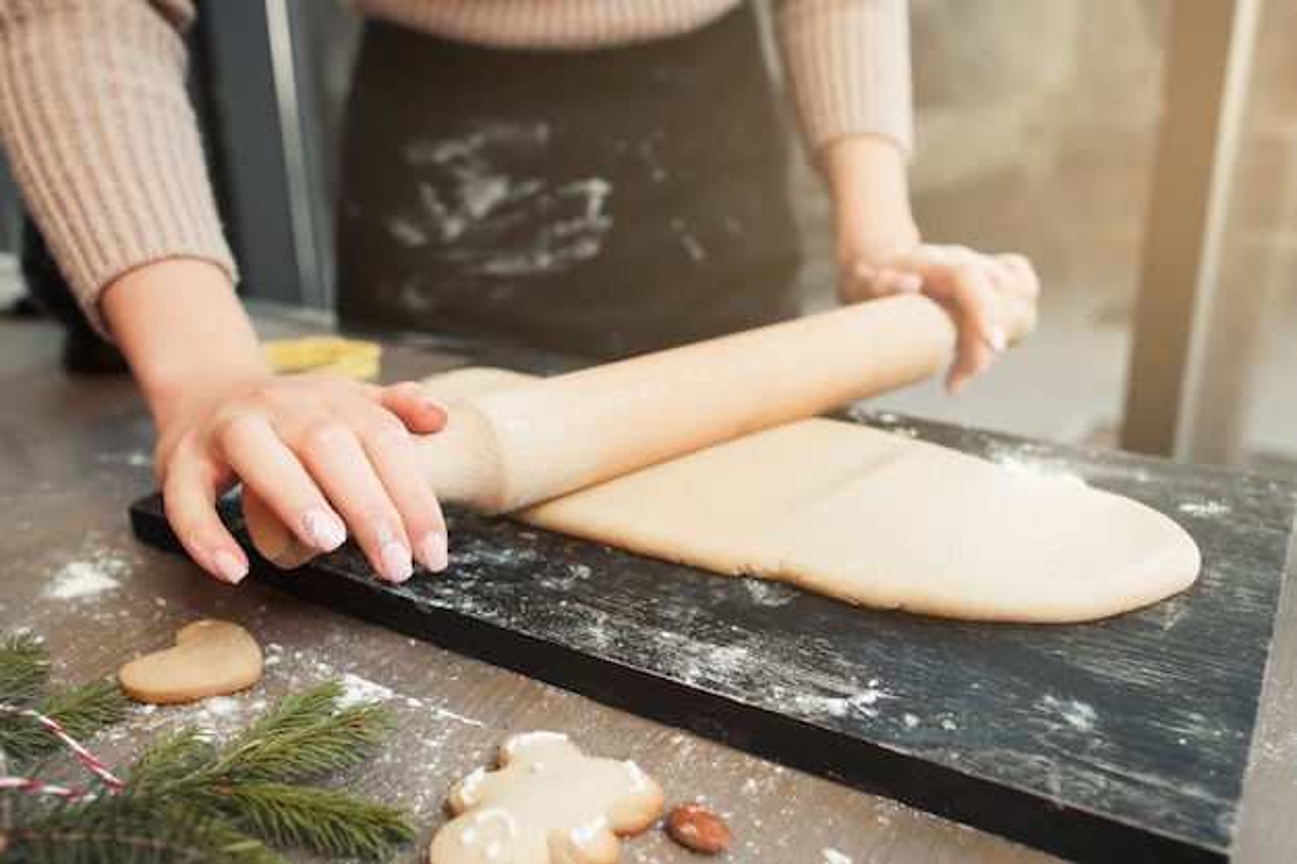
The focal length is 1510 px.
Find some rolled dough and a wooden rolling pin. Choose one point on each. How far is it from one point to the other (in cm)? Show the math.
Rolled dough: at (879, 525), depth ≈ 63.2 cm
Wooden rolling pin: at (659, 407), depth ≈ 67.8 cm
Gap in the image plane ≈ 10.4 cm
Depth gap = 67.8 − 63.2 = 4.6 cm
Distance = √(gap in the image plane² + depth gap²) = √(10.4² + 4.6²) = 11.4 cm
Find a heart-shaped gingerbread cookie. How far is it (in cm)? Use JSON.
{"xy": [195, 666], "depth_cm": 57.5}
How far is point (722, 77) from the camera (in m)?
0.984
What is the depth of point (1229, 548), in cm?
63.3
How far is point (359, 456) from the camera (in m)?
0.572
